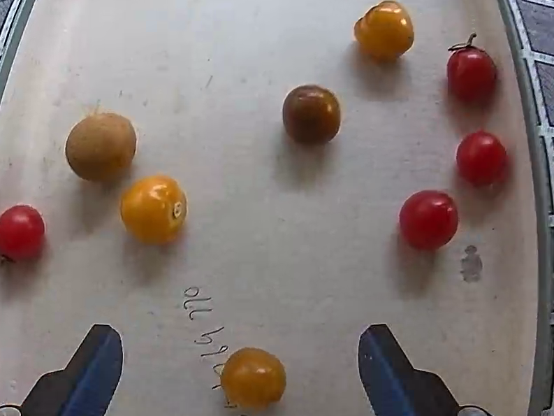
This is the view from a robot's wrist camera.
Is the left half of the image free of the part of the shallow white tray at pixel (186, 1)?
no
With x growing to the right, is centre_x minus the yellow tomato at pixel (151, 210)'s x greater than zero?
yes
